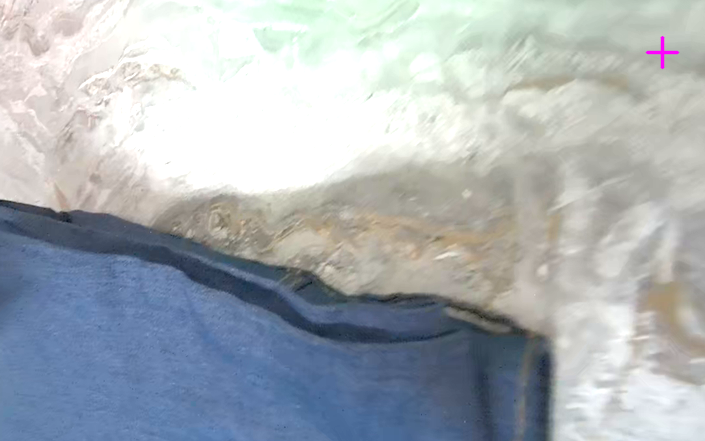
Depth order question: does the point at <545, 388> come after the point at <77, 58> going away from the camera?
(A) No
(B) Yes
(A)
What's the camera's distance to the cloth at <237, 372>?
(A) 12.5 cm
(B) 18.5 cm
(B)
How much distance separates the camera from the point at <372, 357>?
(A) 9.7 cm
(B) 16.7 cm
(B)
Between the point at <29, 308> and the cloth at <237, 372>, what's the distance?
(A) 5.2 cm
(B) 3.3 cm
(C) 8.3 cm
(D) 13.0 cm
(D)
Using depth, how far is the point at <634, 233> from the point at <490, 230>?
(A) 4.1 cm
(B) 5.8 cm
(A)
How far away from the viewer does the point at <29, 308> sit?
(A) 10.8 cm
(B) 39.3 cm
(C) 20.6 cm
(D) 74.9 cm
(C)
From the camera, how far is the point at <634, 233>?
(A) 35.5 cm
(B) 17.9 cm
(B)
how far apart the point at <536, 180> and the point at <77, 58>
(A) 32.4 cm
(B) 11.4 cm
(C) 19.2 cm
(A)
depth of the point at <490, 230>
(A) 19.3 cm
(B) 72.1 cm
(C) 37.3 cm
(A)
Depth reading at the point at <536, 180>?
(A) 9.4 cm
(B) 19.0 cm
(B)
